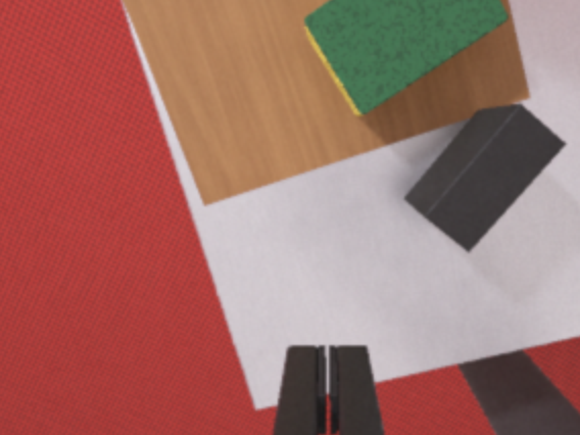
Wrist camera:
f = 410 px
what depth is the spot at pixel <186, 45> at
Use centimeters. 25.7
the depth at the spot at pixel <399, 272> in centimeters? 27.5
Which sits closer to the camera, the box at pixel <485, 172> or the spot at pixel <452, 291>, in this frame? box at pixel <485, 172>
